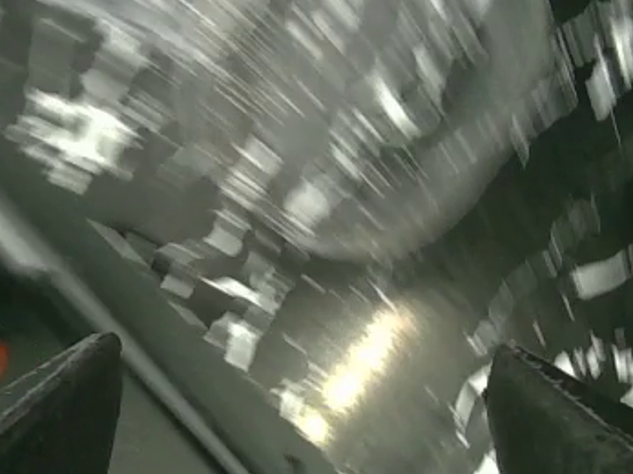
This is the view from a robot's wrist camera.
- Which object, pixel x=433, y=387 or pixel x=225, y=50, has more distance to the camera?
- Pixel x=225, y=50
- Guess how far pixel x=373, y=274 is from the lens. (Unit: millimetres)
- 289 millimeters
- Work out how far pixel x=360, y=97 is from the camera's viewpoint. (Unit: millimetres)
- 300 millimeters
- Guess how far pixel x=217, y=473 is from the lens. (Unit: millimetres)
- 310 millimeters
- quick q: pixel x=219, y=330 under 700 millimeters from the cam? (yes/no)
- Yes
